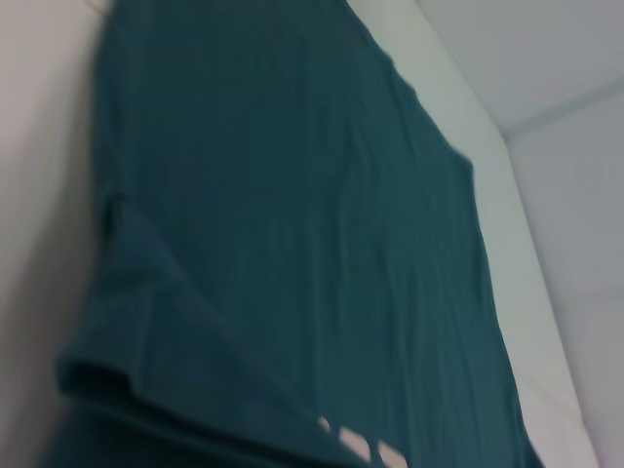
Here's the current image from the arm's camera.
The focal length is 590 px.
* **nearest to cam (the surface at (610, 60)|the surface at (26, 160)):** The surface at (26, 160).
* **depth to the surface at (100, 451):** 20.2 cm.
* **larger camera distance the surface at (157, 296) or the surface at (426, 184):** The surface at (426, 184).
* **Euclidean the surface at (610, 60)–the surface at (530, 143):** 18.6 cm.
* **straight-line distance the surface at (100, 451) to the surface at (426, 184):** 47.5 cm.
